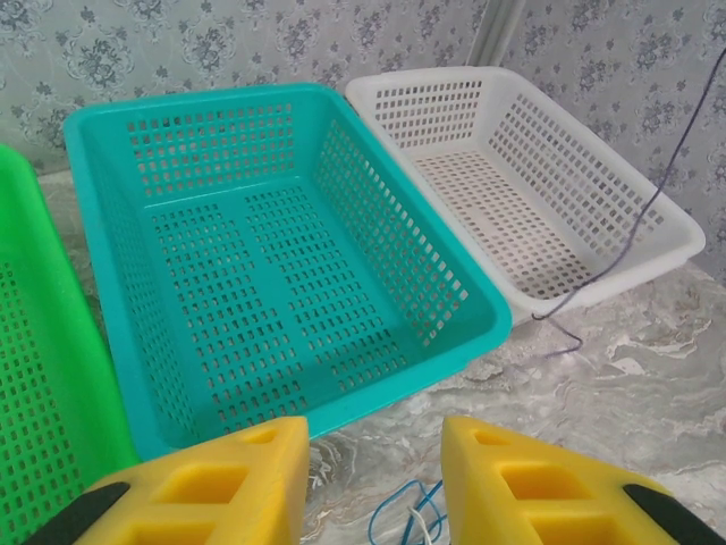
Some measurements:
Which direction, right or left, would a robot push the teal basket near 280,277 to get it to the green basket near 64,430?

left

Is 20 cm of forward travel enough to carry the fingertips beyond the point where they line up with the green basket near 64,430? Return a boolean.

True

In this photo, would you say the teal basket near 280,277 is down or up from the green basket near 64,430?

up

